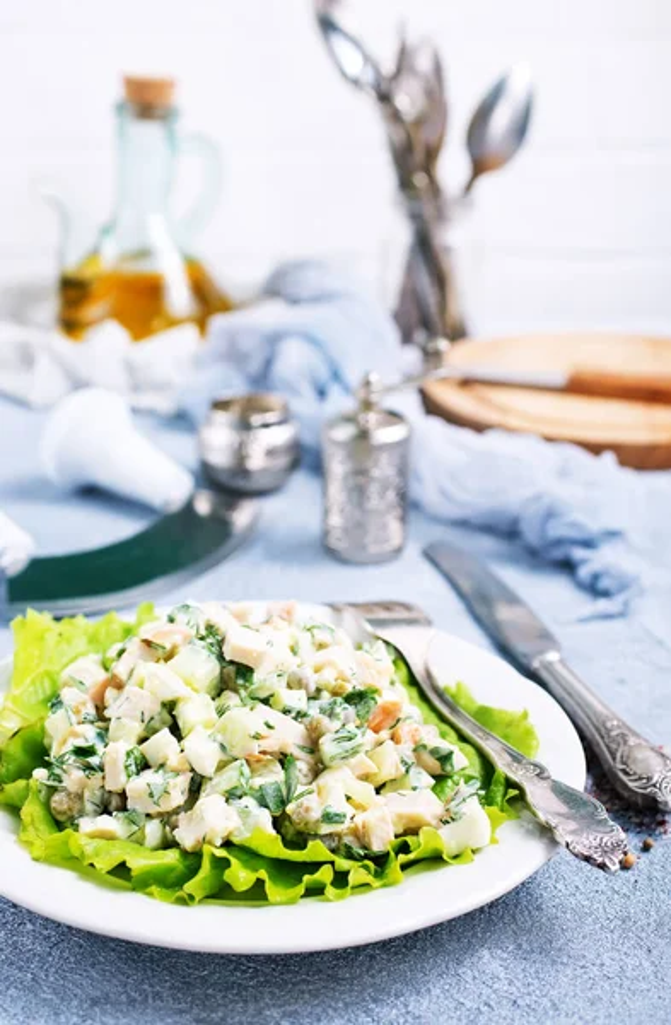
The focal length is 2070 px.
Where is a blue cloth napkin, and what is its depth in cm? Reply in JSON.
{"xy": [446, 456], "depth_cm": 115.3}
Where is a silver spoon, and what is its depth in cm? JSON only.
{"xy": [499, 123], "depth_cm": 137.0}
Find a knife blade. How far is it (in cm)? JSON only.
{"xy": [494, 605], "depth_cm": 101.8}
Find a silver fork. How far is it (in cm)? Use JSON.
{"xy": [519, 769], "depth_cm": 80.5}
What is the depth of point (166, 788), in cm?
77.4
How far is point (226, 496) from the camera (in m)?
1.190
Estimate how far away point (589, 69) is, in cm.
175.0
